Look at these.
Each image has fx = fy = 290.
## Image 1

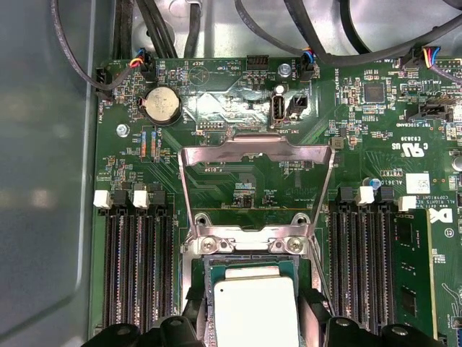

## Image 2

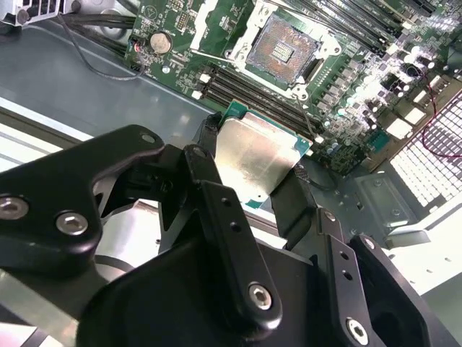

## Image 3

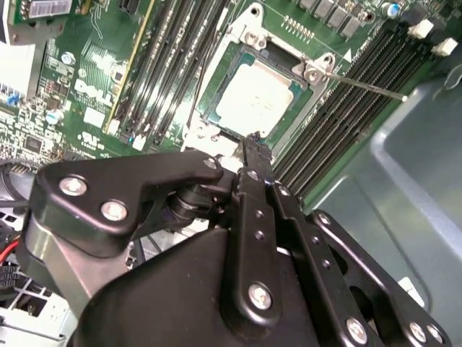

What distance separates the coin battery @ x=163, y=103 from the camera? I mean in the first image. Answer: 16.2 cm
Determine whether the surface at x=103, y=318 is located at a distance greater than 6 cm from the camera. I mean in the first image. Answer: Yes
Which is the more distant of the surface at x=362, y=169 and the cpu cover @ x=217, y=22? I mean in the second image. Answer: The surface at x=362, y=169
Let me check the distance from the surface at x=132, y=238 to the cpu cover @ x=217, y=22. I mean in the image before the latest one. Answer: 30.8 cm
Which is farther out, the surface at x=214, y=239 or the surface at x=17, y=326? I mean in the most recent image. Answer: The surface at x=17, y=326
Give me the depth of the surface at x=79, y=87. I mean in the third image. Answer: 19.6 cm
